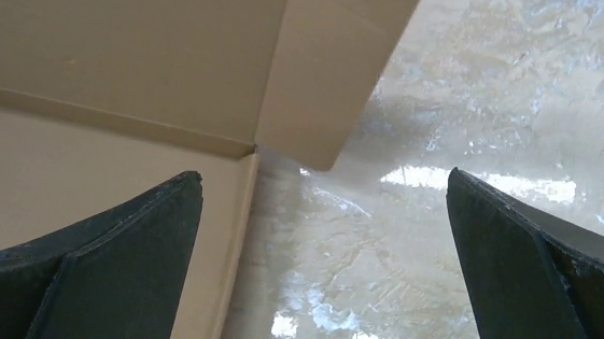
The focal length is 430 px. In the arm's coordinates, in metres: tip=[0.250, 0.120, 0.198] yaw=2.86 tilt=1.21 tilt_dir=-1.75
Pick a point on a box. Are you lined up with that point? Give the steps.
Box: pixel (178, 17)
Where the gripper would land, going straight down: (388, 228)
Offset right in the image ~ -0.085 m
Offset up in the image ~ 0.095 m
Image right, in the arm's axes = (cos(yaw), sin(yaw)) = (cos(2.86), sin(2.86)) = (-0.961, 0.278)
Image up, in the arm's axes = (-sin(yaw), cos(yaw)) = (-0.278, -0.961)
Move = offset right * image right + offset up * image up = -0.085 * (-0.961, 0.278) + 0.095 * (-0.278, -0.961) = (0.055, -0.115) m
New position = tip + move = (0.250, 0.120) + (0.055, -0.115) = (0.305, 0.005) m
Distance to move = sqrt(0.055**2 + (-0.115)**2) = 0.127 m
Lined up (within 0.02 m)? 0.127 >= 0.02, so no
